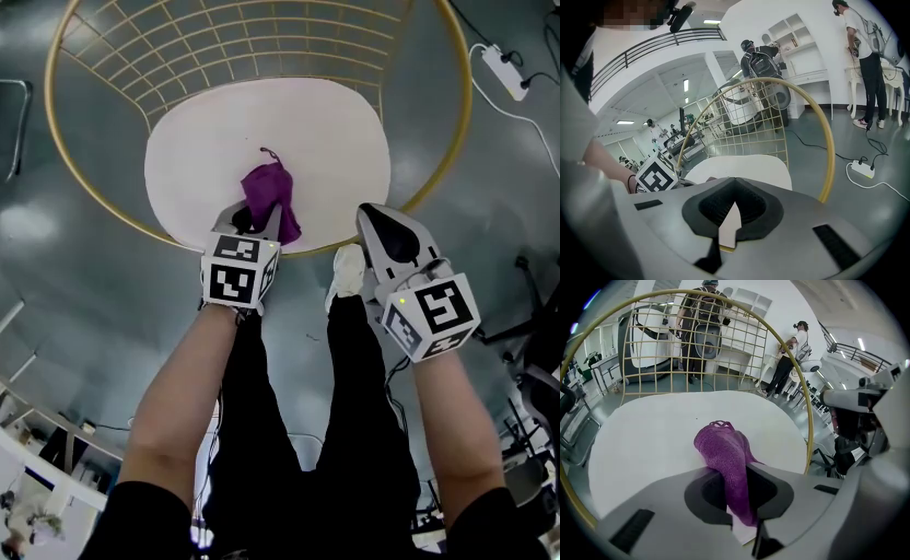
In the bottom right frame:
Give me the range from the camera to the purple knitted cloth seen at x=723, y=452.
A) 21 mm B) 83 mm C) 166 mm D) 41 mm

B) 83 mm

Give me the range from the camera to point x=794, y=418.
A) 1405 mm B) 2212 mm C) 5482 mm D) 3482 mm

A) 1405 mm

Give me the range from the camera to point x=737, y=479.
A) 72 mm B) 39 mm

A) 72 mm

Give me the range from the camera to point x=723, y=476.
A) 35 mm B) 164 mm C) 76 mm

C) 76 mm

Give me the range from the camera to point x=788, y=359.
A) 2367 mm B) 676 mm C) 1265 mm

C) 1265 mm

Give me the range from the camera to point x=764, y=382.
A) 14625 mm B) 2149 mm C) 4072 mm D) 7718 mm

B) 2149 mm

